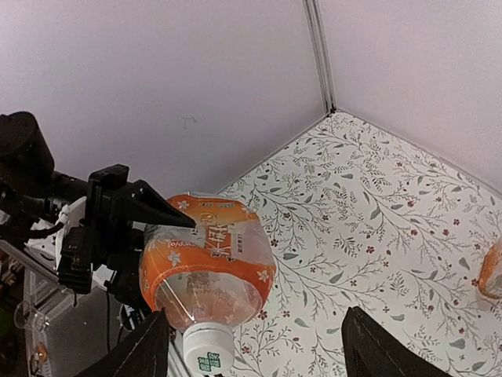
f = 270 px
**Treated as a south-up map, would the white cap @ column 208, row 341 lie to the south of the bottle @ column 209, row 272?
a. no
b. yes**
a. no

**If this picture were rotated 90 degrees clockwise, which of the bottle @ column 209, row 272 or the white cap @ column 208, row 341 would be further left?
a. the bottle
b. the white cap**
b. the white cap

